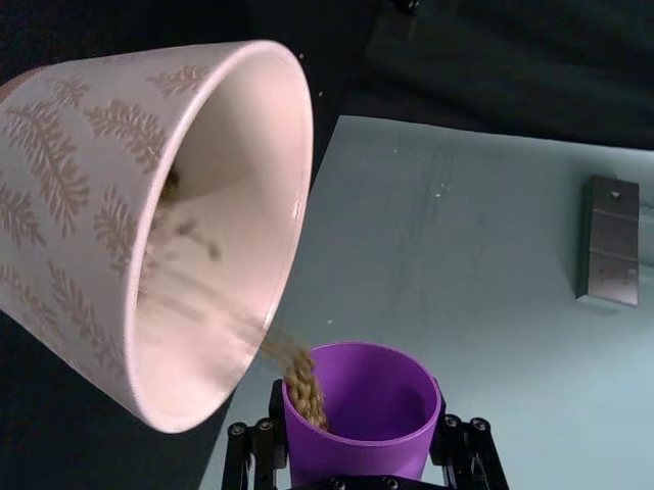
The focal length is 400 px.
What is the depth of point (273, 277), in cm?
20.5
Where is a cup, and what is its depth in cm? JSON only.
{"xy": [96, 130], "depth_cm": 9.2}
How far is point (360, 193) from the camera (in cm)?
86.3
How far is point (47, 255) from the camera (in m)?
0.093
